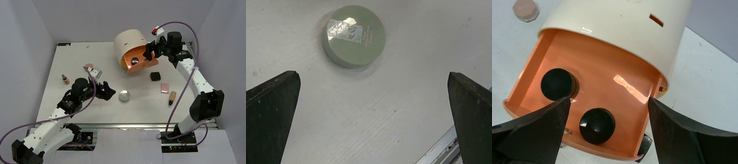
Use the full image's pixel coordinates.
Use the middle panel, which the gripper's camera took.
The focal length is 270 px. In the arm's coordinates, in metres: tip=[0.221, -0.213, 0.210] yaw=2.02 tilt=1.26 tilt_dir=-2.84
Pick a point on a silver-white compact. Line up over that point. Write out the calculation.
Silver-white compact: pixel (353, 35)
Going straight down, the gripper lands at: (311, 113)
Error right in the picture: about 0.037 m
Error up in the picture: about 0.090 m
Picture right, in the arm's axes = (cos(yaw), sin(yaw)) = (cos(2.02), sin(2.02)) = (-0.434, 0.901)
Picture up, in the arm's axes = (-sin(yaw), cos(yaw)) = (-0.901, -0.434)
Move = error right * picture right + error up * picture up = 0.037 * (-0.434, 0.901) + 0.090 * (-0.901, -0.434) = (-0.097, -0.006) m
Goal = tip + move = (0.221, -0.213) + (-0.097, -0.006) = (0.124, -0.219) m
Length of the move = sqrt((-0.097)^2 + (-0.006)^2) = 0.097 m
Lined up already (within 0.02 m)? 0.097 >= 0.02, so no
